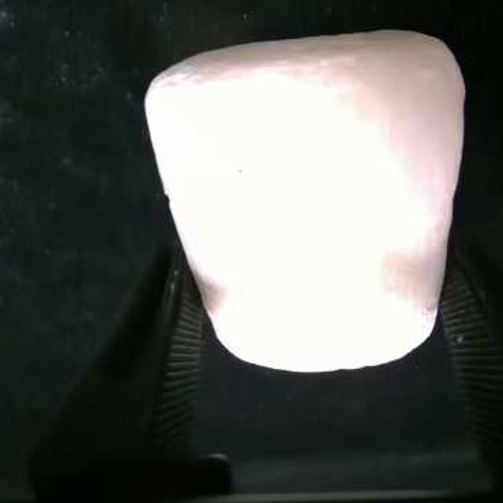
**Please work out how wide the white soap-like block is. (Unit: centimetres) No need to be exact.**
6

